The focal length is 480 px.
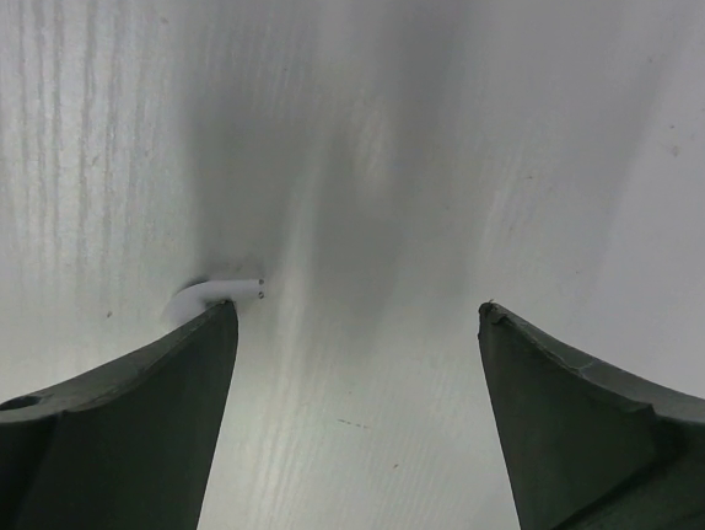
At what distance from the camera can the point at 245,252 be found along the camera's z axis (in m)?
0.146

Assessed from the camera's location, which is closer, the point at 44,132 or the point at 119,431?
the point at 119,431

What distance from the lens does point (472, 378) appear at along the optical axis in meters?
0.188

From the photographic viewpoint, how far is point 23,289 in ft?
0.457

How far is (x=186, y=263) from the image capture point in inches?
5.69

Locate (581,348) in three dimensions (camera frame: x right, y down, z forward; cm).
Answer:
(9.3, 3.4, 19.2)

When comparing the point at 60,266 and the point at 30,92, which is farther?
the point at 60,266

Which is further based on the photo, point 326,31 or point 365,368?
point 365,368

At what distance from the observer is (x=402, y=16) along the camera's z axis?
12.3 cm

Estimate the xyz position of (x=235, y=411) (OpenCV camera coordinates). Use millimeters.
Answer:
(-42, 53, 174)

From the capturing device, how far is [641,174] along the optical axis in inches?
6.24

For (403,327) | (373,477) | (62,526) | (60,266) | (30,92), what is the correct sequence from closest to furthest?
1. (62,526)
2. (30,92)
3. (60,266)
4. (403,327)
5. (373,477)

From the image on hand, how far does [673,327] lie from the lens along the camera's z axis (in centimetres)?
19.6

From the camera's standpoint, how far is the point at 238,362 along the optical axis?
16.4cm

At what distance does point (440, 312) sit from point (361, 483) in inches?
3.49

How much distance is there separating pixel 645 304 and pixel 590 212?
0.179 feet

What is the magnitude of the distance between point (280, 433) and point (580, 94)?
15.6 centimetres

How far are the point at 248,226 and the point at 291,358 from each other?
51mm

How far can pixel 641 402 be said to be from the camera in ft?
0.240

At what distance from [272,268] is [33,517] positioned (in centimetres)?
9.5

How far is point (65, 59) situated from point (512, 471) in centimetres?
14.7

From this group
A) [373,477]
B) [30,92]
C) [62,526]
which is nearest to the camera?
[62,526]

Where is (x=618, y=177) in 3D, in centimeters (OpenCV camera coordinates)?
(8.9, -2.9, 15.8)
